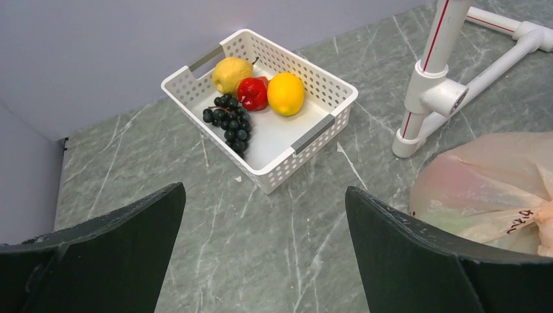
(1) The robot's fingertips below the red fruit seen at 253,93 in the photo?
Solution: yes
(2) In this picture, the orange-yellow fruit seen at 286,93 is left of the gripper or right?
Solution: right
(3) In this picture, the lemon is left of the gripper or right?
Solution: left
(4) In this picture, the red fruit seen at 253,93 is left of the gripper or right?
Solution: left
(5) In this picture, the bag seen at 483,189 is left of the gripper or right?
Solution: right
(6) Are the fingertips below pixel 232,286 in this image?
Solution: no
